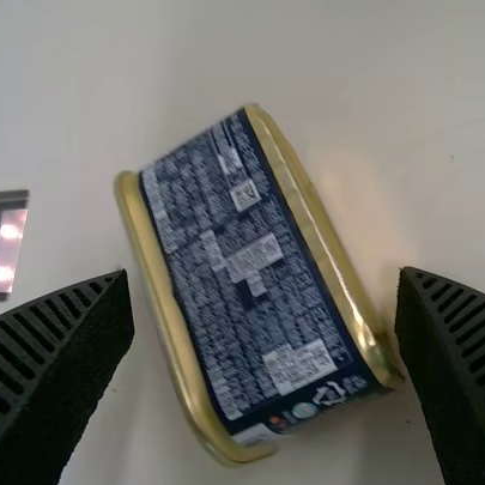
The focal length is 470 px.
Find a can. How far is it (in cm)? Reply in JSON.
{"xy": [268, 322], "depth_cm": 14.0}
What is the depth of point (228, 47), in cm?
22.5
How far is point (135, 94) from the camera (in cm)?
23.9
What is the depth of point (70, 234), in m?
0.234
